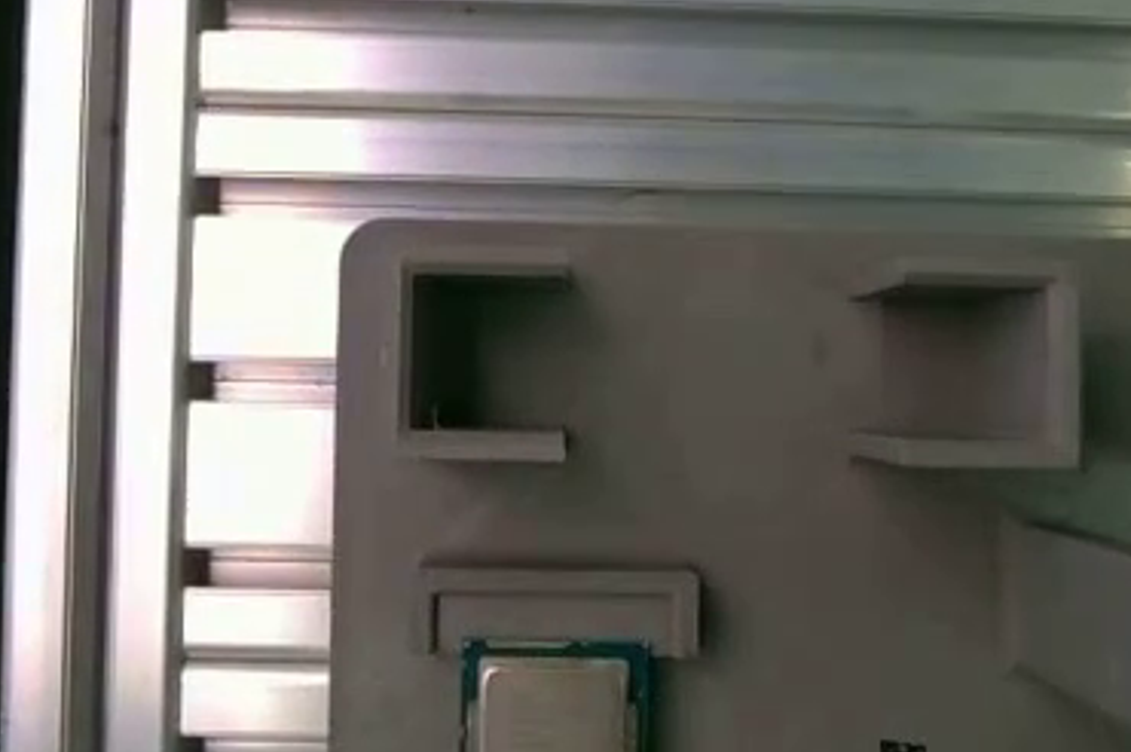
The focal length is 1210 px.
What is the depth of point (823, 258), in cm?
25.8
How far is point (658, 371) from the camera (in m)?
0.26
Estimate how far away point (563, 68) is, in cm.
26.5
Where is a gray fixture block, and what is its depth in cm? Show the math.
Pixel: (469, 600)
Edges: (417, 607), (698, 611)
Size in the image = sqrt((698 - 417)**2 + (611 - 607)**2) = 281 px
Actual size ~ 5.6 cm
Distance = focal length * actual size / size in the image = 1210 * 5.6 / 281 = 24.1 cm
